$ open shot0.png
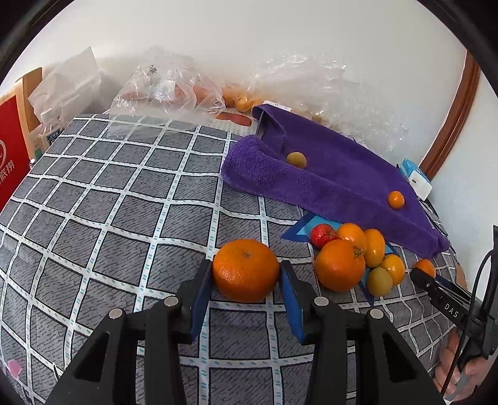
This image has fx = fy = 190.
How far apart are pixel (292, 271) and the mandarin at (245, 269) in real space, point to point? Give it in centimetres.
2.6 centimetres
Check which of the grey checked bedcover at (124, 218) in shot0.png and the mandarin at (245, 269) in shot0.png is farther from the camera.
The grey checked bedcover
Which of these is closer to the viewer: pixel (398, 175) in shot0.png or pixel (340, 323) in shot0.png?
Pixel (340, 323) in shot0.png
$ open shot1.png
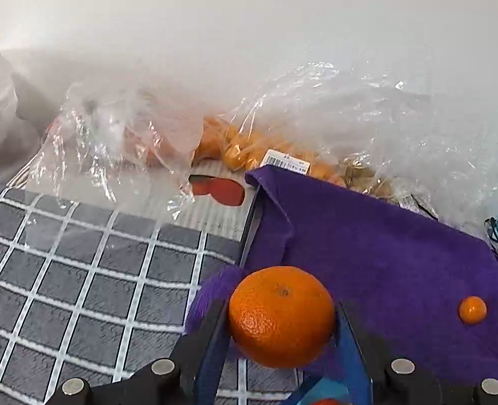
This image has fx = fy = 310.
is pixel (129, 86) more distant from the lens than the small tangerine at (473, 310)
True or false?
True
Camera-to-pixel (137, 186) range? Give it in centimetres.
28.2 centimetres
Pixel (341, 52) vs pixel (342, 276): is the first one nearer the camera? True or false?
False
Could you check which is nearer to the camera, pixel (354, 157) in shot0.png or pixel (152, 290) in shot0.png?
Pixel (152, 290) in shot0.png
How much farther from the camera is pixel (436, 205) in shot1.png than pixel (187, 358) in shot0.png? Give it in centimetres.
30.6 centimetres
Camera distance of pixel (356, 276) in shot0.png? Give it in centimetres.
12.0 centimetres
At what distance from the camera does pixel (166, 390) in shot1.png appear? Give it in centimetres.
6.7 centimetres
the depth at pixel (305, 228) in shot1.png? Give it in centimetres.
32.4 centimetres
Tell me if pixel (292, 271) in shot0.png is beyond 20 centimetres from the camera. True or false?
False
